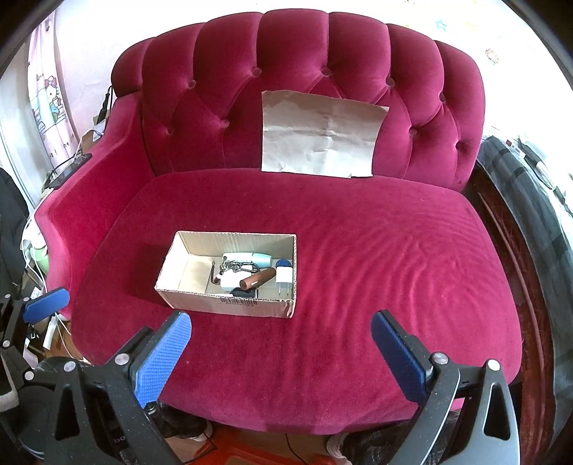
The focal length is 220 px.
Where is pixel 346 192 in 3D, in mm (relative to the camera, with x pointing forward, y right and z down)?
(511, 155, -137)

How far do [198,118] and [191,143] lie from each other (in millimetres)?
80

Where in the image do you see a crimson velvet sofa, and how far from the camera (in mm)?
(376, 250), 410 mm

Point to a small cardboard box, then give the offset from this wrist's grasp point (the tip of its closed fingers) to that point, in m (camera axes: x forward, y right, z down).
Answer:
[190,297], offset (0.168, -0.137, 0.035)

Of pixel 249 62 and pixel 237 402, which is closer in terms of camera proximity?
pixel 237 402

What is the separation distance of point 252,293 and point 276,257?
0.313ft

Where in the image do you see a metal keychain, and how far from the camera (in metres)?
(239, 265), 0.353 metres

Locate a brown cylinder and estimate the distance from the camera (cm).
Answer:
(259, 279), 33.7 cm

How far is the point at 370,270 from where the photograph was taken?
15.21 inches

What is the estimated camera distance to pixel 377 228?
443mm

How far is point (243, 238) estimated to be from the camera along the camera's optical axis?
36.1 centimetres

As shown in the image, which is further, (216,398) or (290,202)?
(290,202)

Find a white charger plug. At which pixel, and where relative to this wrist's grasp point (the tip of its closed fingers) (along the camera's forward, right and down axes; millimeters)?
(284,278), offset (220, 0, 11)

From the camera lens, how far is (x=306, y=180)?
54.2 centimetres

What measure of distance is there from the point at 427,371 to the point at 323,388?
263 mm

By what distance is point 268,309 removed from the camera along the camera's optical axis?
31.0cm

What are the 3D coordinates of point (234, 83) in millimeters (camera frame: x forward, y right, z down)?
(446, -129, -433)

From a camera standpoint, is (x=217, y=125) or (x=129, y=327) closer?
(x=129, y=327)

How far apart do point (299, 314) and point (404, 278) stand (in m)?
0.212

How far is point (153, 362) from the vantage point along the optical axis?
0.070 m

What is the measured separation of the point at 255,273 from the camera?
358 millimetres

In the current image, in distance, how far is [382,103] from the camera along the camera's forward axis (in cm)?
43.6
